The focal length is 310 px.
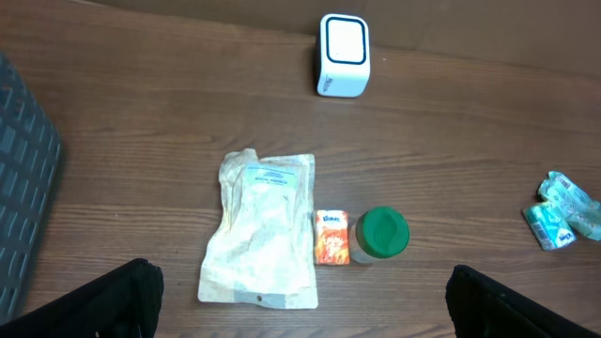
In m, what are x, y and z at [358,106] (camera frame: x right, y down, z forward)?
(0.106, -0.119, 0.574)

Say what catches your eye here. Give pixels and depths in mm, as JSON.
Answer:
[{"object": "packet", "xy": [567, 195], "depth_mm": 555}]

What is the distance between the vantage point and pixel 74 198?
16.38 inches

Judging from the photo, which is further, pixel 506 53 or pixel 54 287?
pixel 506 53

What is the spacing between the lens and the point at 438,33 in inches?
24.67

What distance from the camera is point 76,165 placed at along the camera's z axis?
0.433 metres

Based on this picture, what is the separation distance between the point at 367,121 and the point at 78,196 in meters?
0.473

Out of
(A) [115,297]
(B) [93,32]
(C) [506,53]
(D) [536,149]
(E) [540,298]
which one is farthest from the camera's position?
(C) [506,53]

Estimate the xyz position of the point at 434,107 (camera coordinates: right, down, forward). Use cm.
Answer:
(26.6, -12.6, 61.1)

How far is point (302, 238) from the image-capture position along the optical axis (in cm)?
43.8

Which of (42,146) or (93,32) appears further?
(93,32)

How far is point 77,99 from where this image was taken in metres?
0.473

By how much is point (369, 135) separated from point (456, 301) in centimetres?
48.0

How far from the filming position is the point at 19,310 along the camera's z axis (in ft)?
1.141

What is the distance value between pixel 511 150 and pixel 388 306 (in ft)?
1.351

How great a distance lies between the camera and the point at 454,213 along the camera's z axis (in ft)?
1.718

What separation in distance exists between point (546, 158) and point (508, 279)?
0.935 feet

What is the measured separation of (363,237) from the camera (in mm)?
388
